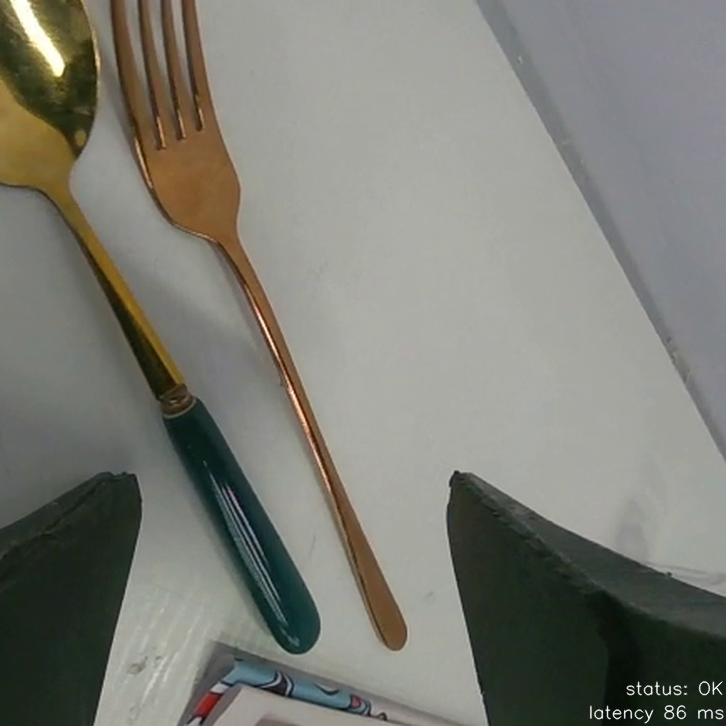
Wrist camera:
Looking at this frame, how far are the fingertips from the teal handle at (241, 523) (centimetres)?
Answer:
2.4 centimeters
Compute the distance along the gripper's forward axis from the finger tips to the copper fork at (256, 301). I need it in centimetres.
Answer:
4.5 centimeters
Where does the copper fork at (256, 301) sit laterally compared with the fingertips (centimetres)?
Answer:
left 0.9 centimeters
